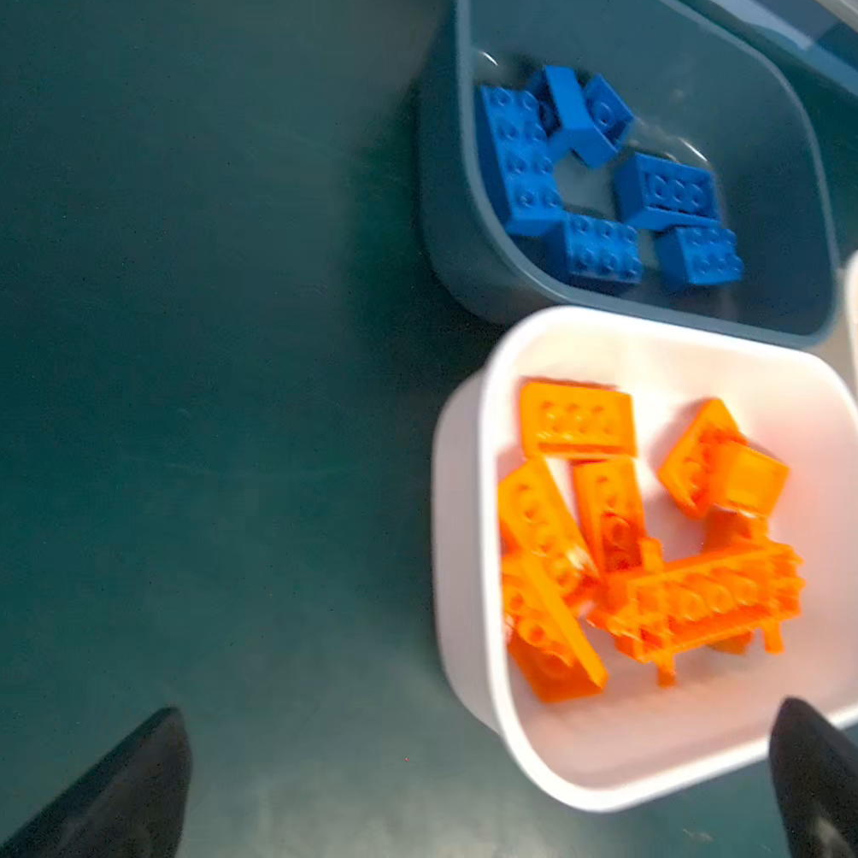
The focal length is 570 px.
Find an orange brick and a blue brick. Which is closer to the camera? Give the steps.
Orange brick: at (573, 418), depth: about 27.4 cm
Blue brick: at (665, 193), depth: about 32.1 cm
Compare the depths: 27.4 < 32.1
Closer: orange brick
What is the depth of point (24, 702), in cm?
16.9
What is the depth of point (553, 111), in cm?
28.8
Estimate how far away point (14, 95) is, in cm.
19.6
